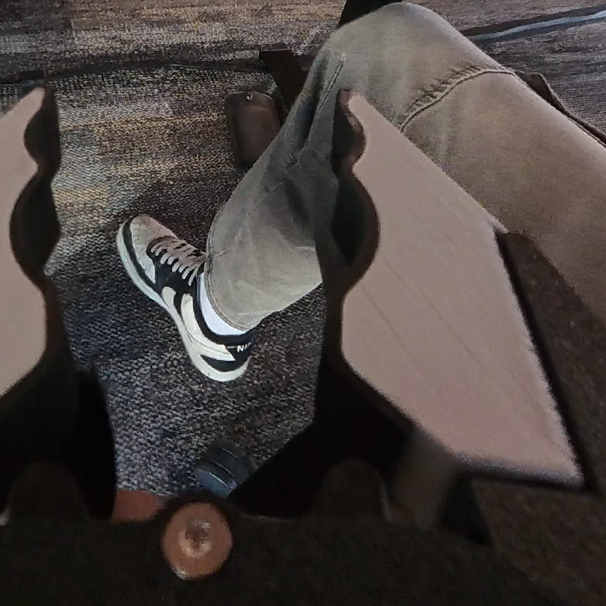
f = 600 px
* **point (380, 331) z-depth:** 8.1 cm.
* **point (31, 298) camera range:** 7.7 cm.
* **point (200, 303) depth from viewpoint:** 80.5 cm.
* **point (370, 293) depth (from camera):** 8.5 cm.
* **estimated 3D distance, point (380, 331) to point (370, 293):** 0.6 cm.
